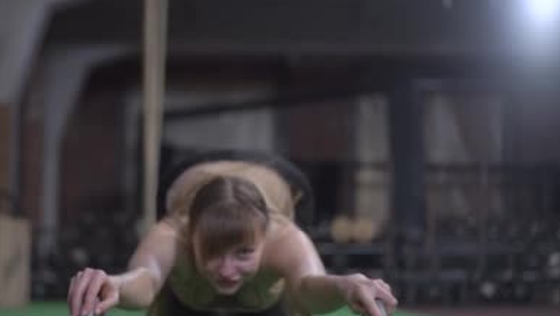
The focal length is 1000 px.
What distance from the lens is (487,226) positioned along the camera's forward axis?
10220 mm

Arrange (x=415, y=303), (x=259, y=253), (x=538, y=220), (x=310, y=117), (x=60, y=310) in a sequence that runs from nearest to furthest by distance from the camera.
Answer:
(x=259, y=253) < (x=60, y=310) < (x=415, y=303) < (x=538, y=220) < (x=310, y=117)

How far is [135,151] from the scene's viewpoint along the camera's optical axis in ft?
42.1

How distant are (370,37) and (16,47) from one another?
4.54m

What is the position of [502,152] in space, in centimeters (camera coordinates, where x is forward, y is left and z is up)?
(1355, -298, 7)

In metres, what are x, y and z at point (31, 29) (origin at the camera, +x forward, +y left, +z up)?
(8.93, 2.25, 1.16)

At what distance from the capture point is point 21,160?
11012 millimetres

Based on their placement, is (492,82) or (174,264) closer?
(174,264)

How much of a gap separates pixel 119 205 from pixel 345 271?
5.24 metres

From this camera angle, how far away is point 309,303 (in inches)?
84.3

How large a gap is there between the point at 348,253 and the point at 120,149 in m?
5.13

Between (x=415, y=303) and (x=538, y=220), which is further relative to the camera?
(x=538, y=220)

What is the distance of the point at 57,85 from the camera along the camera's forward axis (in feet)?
37.6

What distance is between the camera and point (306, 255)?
7.42 feet

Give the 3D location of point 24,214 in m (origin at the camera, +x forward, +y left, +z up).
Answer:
(10.44, 2.71, -0.60)

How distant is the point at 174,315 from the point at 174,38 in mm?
8987

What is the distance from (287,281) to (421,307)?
571 centimetres

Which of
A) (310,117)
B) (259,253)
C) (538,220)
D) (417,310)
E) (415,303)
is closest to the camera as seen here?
(259,253)

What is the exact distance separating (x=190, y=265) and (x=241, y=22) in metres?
9.16

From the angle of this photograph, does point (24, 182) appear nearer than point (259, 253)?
No

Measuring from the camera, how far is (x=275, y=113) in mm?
13644

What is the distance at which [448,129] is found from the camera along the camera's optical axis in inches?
537

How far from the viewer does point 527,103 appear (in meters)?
13.6
